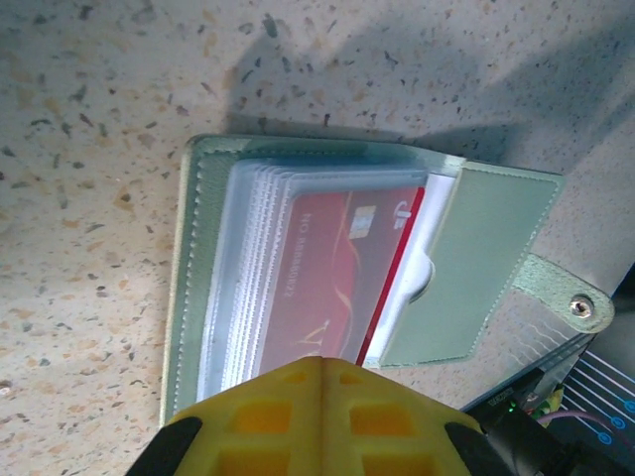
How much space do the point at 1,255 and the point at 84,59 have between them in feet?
0.14

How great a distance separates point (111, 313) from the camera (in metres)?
0.10

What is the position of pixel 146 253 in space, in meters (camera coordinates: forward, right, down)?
(0.097, -0.043, 0.004)

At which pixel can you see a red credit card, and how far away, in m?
[337,278], 0.122 m

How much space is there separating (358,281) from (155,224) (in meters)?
0.07

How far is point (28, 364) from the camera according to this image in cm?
9.4

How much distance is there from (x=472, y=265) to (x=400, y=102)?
3.27 inches

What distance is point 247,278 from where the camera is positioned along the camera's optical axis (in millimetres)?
105

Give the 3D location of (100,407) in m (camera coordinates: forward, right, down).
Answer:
(0.113, -0.064, 0.050)

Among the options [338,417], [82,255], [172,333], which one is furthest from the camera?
[172,333]

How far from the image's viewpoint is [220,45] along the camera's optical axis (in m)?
0.08

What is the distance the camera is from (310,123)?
0.11 metres

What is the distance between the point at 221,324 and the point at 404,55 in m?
0.10

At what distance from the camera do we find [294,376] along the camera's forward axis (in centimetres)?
8.0

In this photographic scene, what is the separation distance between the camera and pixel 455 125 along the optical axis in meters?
0.14

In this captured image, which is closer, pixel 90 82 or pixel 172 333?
pixel 90 82

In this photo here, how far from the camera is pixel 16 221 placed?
7.7cm

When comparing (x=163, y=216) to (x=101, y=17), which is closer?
(x=101, y=17)
